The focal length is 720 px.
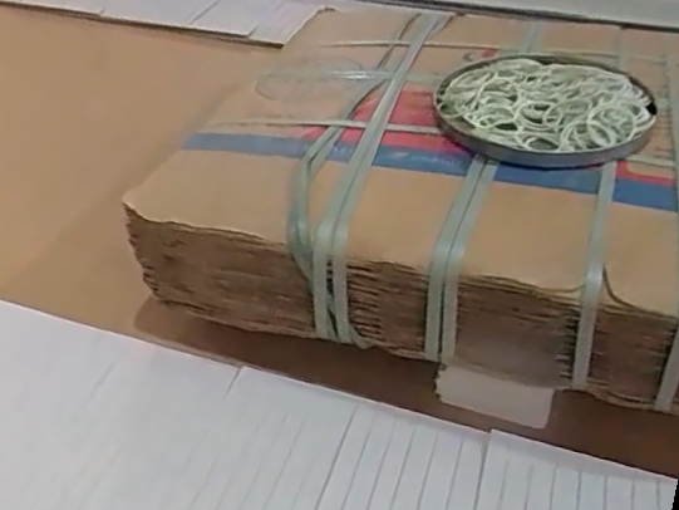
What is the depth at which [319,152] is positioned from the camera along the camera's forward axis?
0.556m

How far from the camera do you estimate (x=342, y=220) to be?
505 mm

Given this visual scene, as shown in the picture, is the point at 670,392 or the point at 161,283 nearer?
the point at 670,392

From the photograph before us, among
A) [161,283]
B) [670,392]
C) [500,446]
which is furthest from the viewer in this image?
[161,283]

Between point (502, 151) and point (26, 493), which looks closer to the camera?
point (26, 493)

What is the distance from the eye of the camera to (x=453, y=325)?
0.489m

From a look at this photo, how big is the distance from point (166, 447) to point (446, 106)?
1.120 ft

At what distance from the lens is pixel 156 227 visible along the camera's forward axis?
53.0 centimetres

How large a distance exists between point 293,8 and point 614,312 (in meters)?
0.873

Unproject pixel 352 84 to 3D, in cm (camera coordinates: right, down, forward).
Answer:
(1.1, -15.5, 66.0)

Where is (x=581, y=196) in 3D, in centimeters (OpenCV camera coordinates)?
(16.3, -3.9, 48.7)

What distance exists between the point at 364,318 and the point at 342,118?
18.3 centimetres

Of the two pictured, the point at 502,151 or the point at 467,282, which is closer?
the point at 467,282

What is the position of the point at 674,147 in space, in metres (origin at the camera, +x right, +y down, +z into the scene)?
(0.244, -0.078, 0.528)

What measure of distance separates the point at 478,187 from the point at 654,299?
5.58 inches

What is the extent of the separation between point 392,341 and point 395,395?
6.0 centimetres

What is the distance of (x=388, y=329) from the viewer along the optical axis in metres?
0.508

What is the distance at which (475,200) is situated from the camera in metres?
0.502

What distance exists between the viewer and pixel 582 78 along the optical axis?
58.6 cm

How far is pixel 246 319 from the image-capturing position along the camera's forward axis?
55.8cm

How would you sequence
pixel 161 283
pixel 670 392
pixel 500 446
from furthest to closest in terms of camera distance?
pixel 161 283 → pixel 500 446 → pixel 670 392

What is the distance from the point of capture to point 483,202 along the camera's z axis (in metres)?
0.501

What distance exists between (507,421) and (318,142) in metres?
0.257
